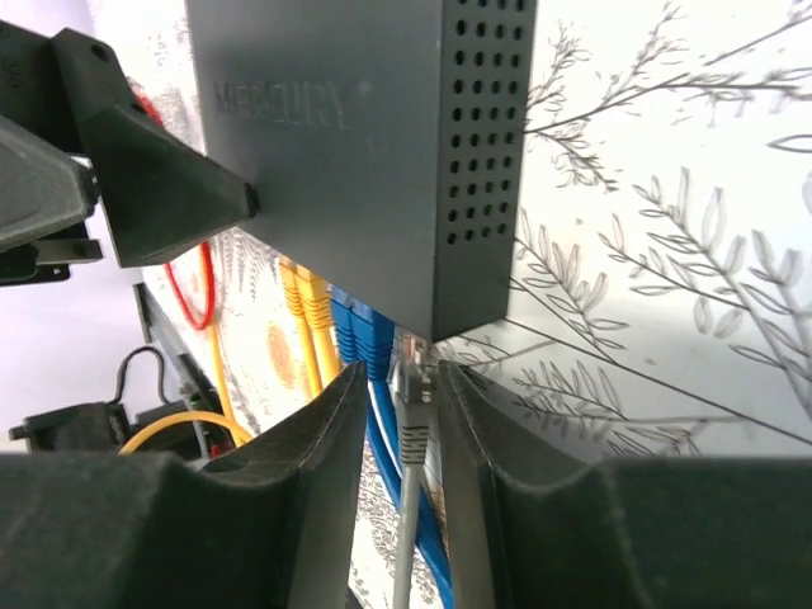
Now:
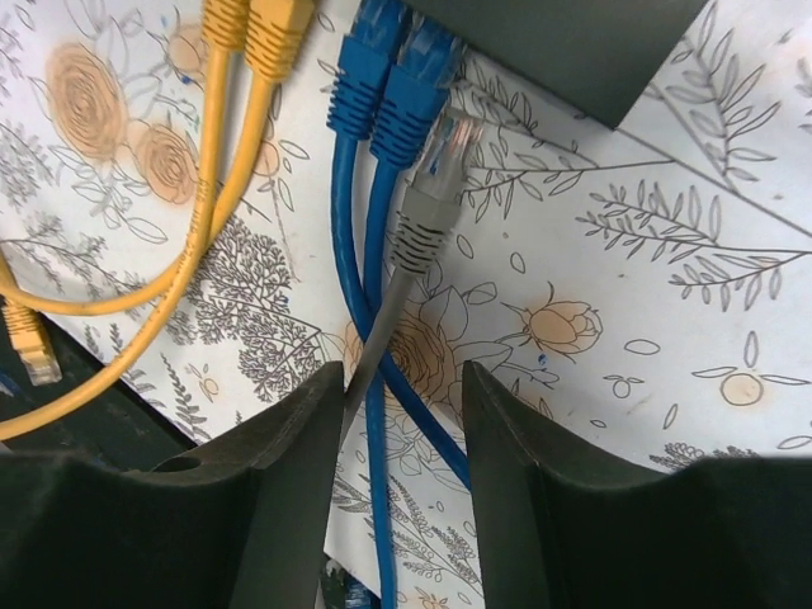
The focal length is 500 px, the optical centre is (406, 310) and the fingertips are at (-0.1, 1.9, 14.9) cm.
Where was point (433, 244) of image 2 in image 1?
[417, 438]
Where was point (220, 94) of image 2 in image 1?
[307, 341]
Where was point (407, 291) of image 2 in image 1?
[416, 478]
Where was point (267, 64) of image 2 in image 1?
[313, 322]
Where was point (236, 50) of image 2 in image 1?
[303, 316]
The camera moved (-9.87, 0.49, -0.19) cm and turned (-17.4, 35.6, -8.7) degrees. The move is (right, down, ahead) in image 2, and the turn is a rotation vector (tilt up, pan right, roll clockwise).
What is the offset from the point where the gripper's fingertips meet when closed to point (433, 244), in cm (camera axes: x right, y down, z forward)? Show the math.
In image 1: (417, 438)
Lens distortion: small
With the camera's turn undone = (417, 438) rotated by (17.4, -35.6, 8.7) degrees = (56, 262)
Disparity in x = 56 - 433 = -377 px
Pixels from centre = 56 - 406 = -350 px
Depth = (focal length * move right - pixels from centre * move ahead) / disparity = (500 * (-9.87) - (-350) * (-0.19)) / (-377) = (-4935 - 66.5) / (-377) = -5001.5 / (-377) = 13.3 cm
Right of the camera = (x - centre x) * depth / focal length = (433 - 406) * 13.3 / 500 = 0.7 cm
Down from the camera = (y - centre y) * depth / focal length = (244 - 310) * 13.3 / 500 = -1.8 cm
Offset = (right, down, depth) - fingertips = (0.7, -1.8, 13.3) - (-0.1, 1.9, 14.9) = (0.8, -3.7, -1.6) cm
Would the fingertips close on that exact spot? no
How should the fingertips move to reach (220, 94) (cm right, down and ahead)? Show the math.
In image 1: (307, 341)
Lens distortion: small
With the camera's turn undone = (307, 341) rotated by (17.4, -35.6, 8.7) degrees = (-135, 104)
Disparity in x = -135 - 220 = -355 px
Pixels from centre = -135 - 406 = -541 px
Depth = (focal length * move right - pixels from centre * move ahead) / disparity = (500 * (-9.87) - (-541) * (-0.19)) / (-355) = (-4935 - 102.79) / (-355) = -5037.79 / (-355) = 14.2 cm
Right of the camera = (x - centre x) * depth / focal length = (220 - 406) * 14.2 / 500 = -5.3 cm
Down from the camera = (y - centre y) * depth / focal length = (94 - 310) * 14.2 / 500 = -6.1 cm
Offset = (right, down, depth) - fingertips = (-5.3, -6.1, 14.2) - (-0.1, 1.9, 14.9) = (-5.2, -8.0, -0.7) cm
Would the fingertips close on that exact spot? no
